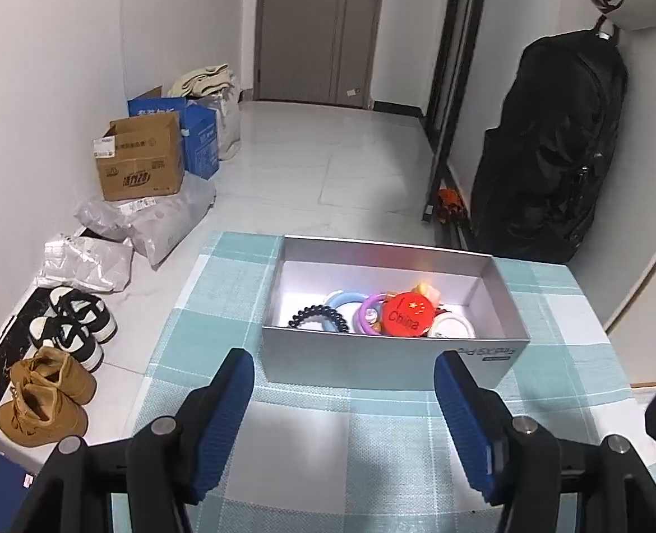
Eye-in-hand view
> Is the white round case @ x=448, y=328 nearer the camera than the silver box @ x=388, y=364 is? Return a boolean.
false
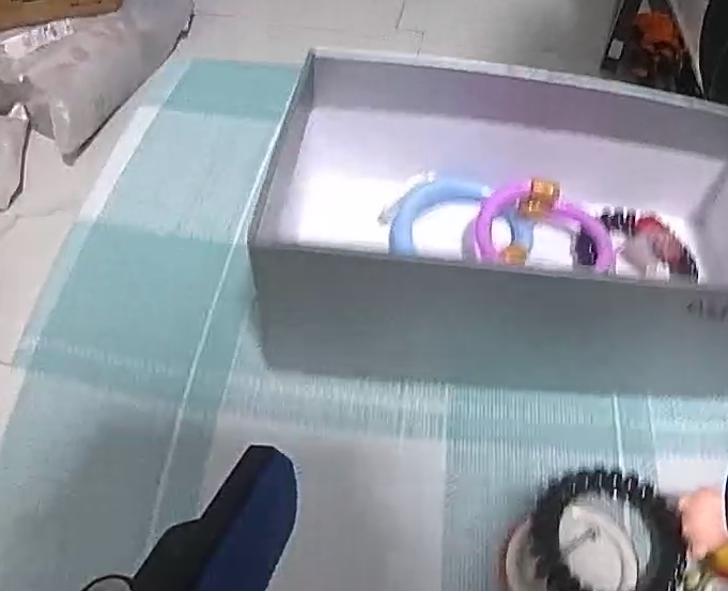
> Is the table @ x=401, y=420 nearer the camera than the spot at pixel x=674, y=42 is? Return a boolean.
true
